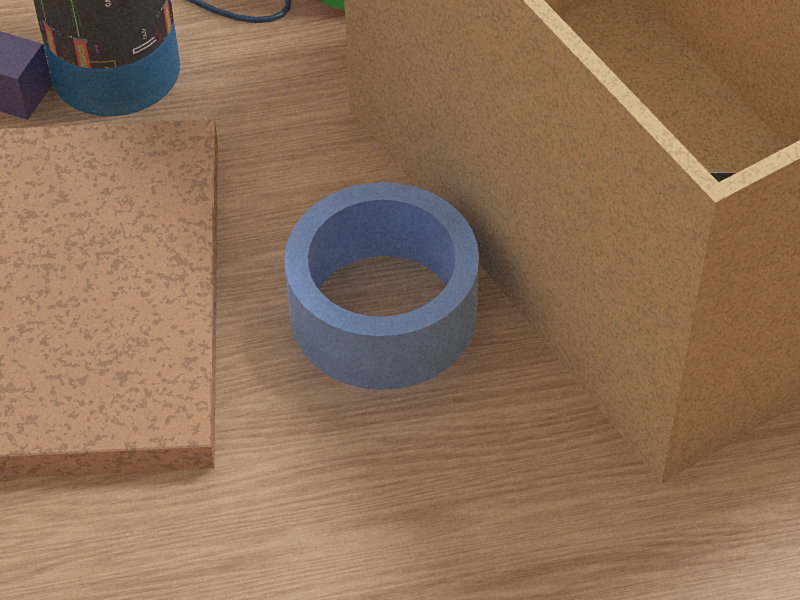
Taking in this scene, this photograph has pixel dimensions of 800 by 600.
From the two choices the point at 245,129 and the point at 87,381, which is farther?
the point at 245,129

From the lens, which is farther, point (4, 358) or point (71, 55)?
point (71, 55)

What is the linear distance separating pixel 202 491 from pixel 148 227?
15.7 cm

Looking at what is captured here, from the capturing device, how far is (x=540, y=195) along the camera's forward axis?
3.021ft

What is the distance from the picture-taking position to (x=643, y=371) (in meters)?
0.91

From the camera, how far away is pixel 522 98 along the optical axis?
889 millimetres

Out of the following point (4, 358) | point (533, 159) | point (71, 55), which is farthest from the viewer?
point (71, 55)

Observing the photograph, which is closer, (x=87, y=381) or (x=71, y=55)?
(x=87, y=381)

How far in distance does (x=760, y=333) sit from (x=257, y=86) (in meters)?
0.37

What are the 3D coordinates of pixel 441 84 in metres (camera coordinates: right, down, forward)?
(0.021, -0.110, 0.967)

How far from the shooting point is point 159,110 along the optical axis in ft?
3.62

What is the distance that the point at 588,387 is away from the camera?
0.98m

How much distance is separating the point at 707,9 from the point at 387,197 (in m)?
0.23

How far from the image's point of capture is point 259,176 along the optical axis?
3.515 ft

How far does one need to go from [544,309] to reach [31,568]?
11.36 inches

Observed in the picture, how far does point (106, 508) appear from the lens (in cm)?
94.4

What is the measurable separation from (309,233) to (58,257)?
138mm

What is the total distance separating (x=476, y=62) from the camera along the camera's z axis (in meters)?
0.92

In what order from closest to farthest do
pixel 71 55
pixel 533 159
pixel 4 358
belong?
1. pixel 533 159
2. pixel 4 358
3. pixel 71 55

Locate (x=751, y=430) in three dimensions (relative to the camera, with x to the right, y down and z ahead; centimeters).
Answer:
(17.8, 6.6, 96.5)

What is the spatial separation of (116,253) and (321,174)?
131 millimetres

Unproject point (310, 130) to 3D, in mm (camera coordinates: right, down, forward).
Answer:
(-51, -97, 1092)

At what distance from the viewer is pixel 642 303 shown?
2.870ft
